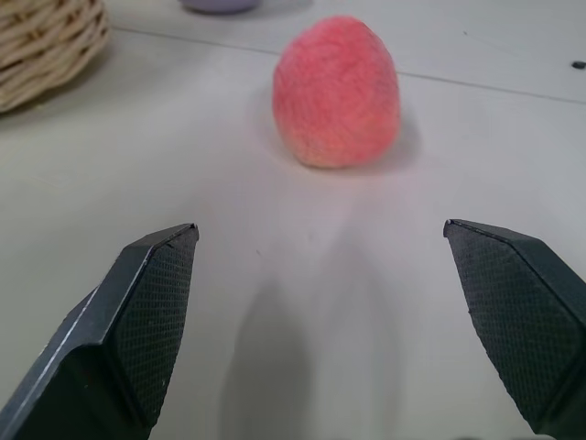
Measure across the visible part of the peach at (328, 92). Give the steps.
Physical size ~ 6.1 cm
Edge pixels: (272, 92), (398, 92)
Apparent size = 398 - 272 = 126 px
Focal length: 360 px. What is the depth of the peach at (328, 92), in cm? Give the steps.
Depth = focal length * physical size / apparent size = 360 * 6.1 / 126 = 17.4 cm
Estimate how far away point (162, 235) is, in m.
0.086
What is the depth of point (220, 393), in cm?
10.7
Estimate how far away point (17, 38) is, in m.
0.178
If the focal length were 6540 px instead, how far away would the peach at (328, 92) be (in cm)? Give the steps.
Depth = focal length * physical size / apparent size = 6540 * 6.1 / 126 = 316.6 cm
